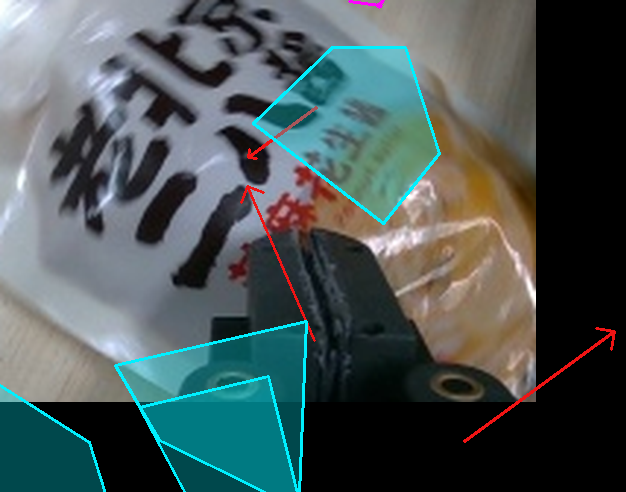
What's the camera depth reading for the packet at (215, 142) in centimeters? about 10.4 centimeters
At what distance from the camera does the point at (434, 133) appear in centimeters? about 10.5 centimeters
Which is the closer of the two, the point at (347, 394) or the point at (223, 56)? the point at (347, 394)
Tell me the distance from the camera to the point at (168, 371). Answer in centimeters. about 9.6 centimeters
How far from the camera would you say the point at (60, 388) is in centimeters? about 10.8 centimeters
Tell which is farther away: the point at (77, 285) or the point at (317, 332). the point at (77, 285)
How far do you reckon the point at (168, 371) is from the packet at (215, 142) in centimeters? about 3.7 centimeters
